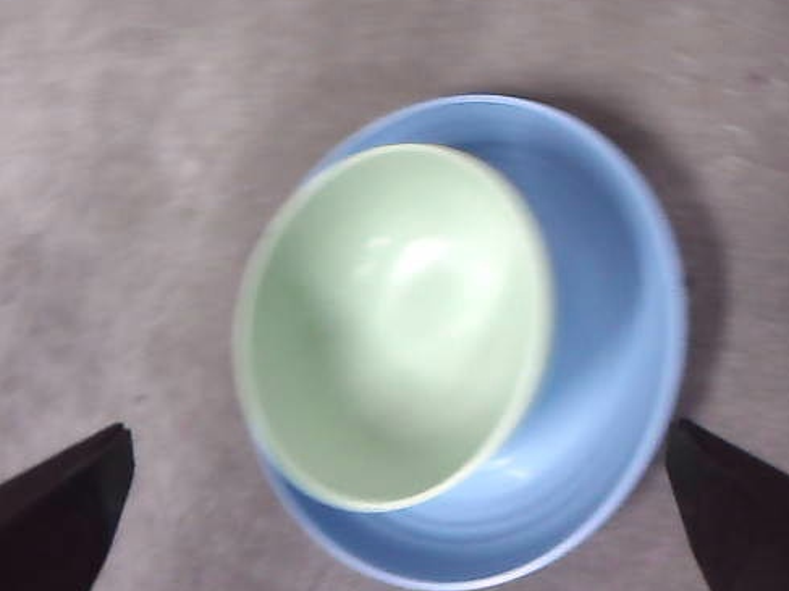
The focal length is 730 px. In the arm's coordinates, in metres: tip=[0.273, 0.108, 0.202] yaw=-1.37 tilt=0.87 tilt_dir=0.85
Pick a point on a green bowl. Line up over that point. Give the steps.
Green bowl: pixel (387, 322)
Going straight down, the gripper lands at: (686, 470)
Offset right in the image ≈ -0.122 m
Offset up in the image ≈ 0.066 m
Image right, in the arm's axes = (cos(yaw), sin(yaw)) = (cos(-1.37), sin(-1.37)) = (0.199, -0.980)
Image up, in the arm's axes = (-sin(yaw), cos(yaw)) = (0.980, 0.199)
Move = offset right × image right + offset up × image up = -0.122 × (0.199, -0.980) + 0.066 × (0.980, 0.199) = (0.040, 0.133) m
New position = tip + move = (0.273, 0.108) + (0.040, 0.133) = (0.313, 0.241) m
Length of the move = √(0.040² + 0.133²) = 0.139 m
Already lined up (within 0.02 m)? 0.139 ≥ 0.02, so no
